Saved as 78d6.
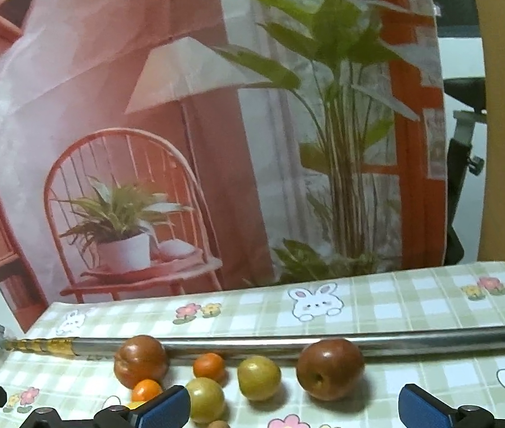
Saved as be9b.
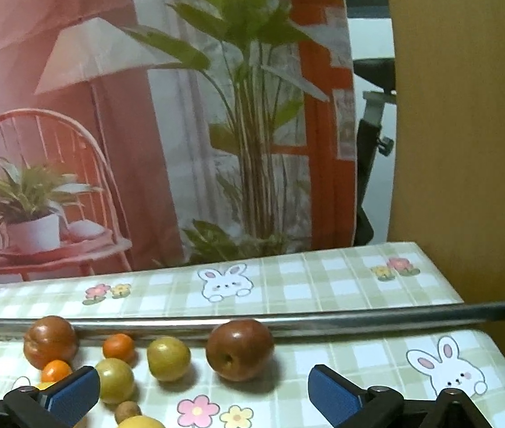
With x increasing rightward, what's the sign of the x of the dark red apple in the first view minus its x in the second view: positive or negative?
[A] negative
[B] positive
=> B
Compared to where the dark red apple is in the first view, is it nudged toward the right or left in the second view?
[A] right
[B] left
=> B
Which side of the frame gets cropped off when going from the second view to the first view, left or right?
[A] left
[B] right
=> B
